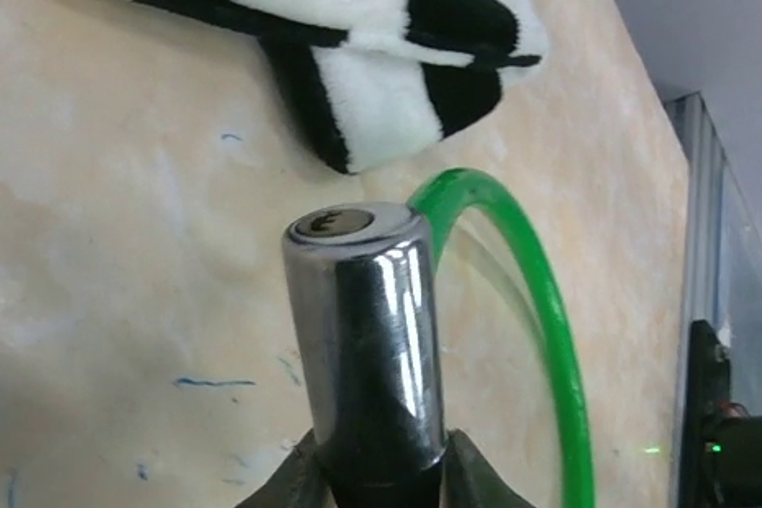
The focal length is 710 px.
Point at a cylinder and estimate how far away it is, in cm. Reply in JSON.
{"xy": [359, 256], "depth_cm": 9.5}
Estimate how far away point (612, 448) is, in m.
0.371
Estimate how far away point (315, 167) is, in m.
0.214
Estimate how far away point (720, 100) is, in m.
0.598
